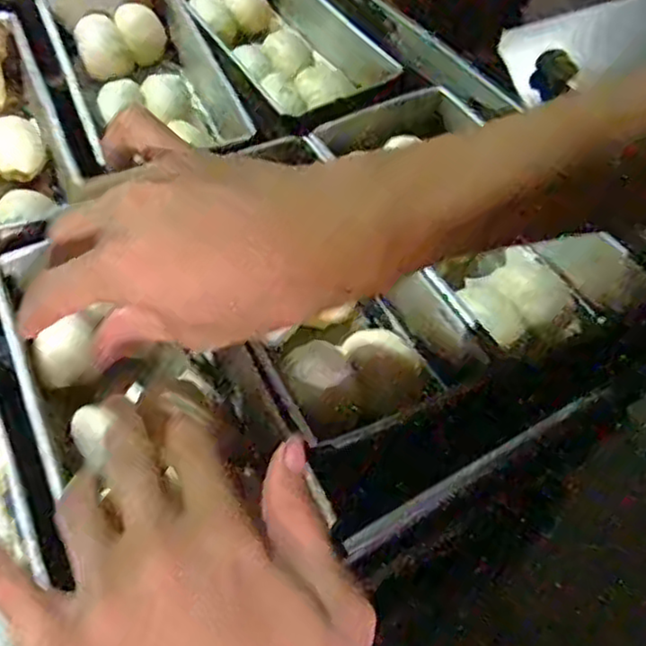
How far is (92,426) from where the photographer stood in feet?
1.022

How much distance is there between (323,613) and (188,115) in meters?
0.355

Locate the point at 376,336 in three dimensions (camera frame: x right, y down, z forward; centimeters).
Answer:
(2.5, 0.7, 36.7)

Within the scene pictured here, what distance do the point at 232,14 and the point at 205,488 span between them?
434 mm

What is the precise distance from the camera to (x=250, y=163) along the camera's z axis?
0.296 m

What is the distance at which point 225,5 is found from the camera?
545mm

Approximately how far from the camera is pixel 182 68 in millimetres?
525

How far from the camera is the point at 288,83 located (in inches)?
19.97

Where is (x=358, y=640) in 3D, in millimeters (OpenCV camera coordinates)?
(10, 98, 222)

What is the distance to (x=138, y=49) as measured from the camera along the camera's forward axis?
20.05 inches

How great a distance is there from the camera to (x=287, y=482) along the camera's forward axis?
0.823 ft

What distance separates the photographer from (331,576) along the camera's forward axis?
0.235m

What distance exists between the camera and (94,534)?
233mm

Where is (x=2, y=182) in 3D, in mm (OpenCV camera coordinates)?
(-201, -88, 421)
